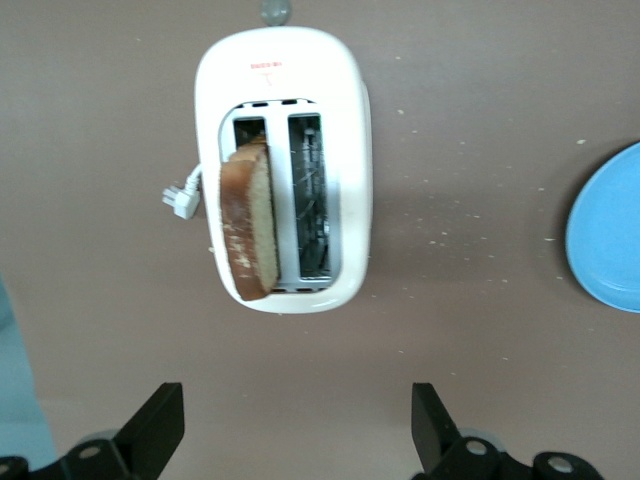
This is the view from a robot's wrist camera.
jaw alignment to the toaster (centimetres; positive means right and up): [-2.1, +10.8]
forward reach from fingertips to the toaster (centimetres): 14.1
